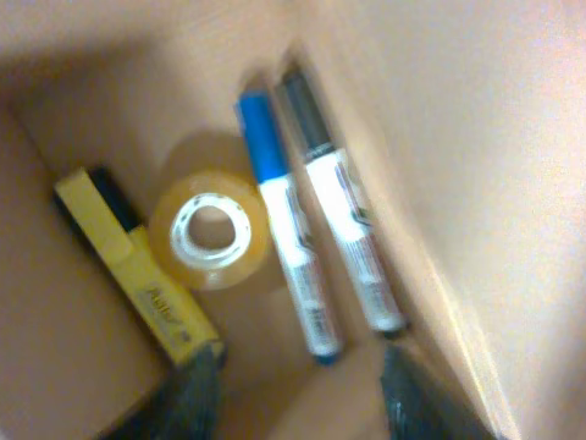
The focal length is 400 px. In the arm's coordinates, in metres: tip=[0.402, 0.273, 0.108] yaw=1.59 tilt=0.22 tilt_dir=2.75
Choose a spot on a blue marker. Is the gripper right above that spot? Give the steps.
Blue marker: at (281, 238)
Spot straight below the gripper: (286, 245)
Gap right in the picture ≈ -0.002 m
Gap up in the picture ≈ 0.004 m
Picture right, in the arm's axes = (cos(yaw), sin(yaw)) = (cos(1.59), sin(1.59)) = (-0.019, 1.000)
Picture up, in the arm's axes = (-sin(yaw), cos(yaw)) = (-1.000, -0.019)
Move = gap right × picture right + gap up × picture up = -0.002 × (-0.019, 1.000) + 0.004 × (-1.000, -0.019) = (-0.004, -0.002) m
New position = tip + move = (0.402, 0.273) + (-0.004, -0.002) = (0.398, 0.271) m
Length of the move = √((-0.004)² + (-0.002)²) = 0.004 m
Lined up (within 0.02 m)? 0.004 < 0.02, so yes
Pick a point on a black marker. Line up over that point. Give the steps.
Black marker: at (336, 214)
Spot straight below the gripper: (286, 245)
Gap right in the picture ≈ 0.025 m
Gap up in the picture ≈ 0.014 m
Picture right, in the arm's axes = (cos(yaw), sin(yaw)) = (cos(1.59), sin(1.59)) = (-0.019, 1.000)
Picture up, in the arm's axes = (-sin(yaw), cos(yaw)) = (-1.000, -0.019)
Move = gap right × picture right + gap up × picture up = 0.025 × (-0.019, 1.000) + 0.014 × (-1.000, -0.019) = (-0.014, 0.025) m
New position = tip + move = (0.402, 0.273) + (-0.014, 0.025) = (0.388, 0.298) m
Length of the move = √((-0.014)² + 0.025²) = 0.029 m
Already lined up (within 0.02 m)? 0.029 ≥ 0.02, so no
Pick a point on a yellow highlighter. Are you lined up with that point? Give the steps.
Yellow highlighter: at (136, 275)
Spot straight below the gripper: (286, 245)
Gap right in the picture ≈ -0.071 m
Gap up in the picture ≈ -0.013 m
Picture right, in the arm's axes = (cos(yaw), sin(yaw)) = (cos(1.59), sin(1.59)) = (-0.019, 1.000)
Picture up, in the arm's axes = (-sin(yaw), cos(yaw)) = (-1.000, -0.019)
Move = gap right × picture right + gap up × picture up = -0.071 × (-0.019, 1.000) + (-0.013) × (-1.000, -0.019) = (0.014, -0.071) m
New position = tip + move = (0.402, 0.273) + (0.014, -0.071) = (0.416, 0.202) m
Length of the move = √(0.014² + (-0.071)²) = 0.072 m
Lined up (within 0.02 m)? 0.072 ≥ 0.02, so no
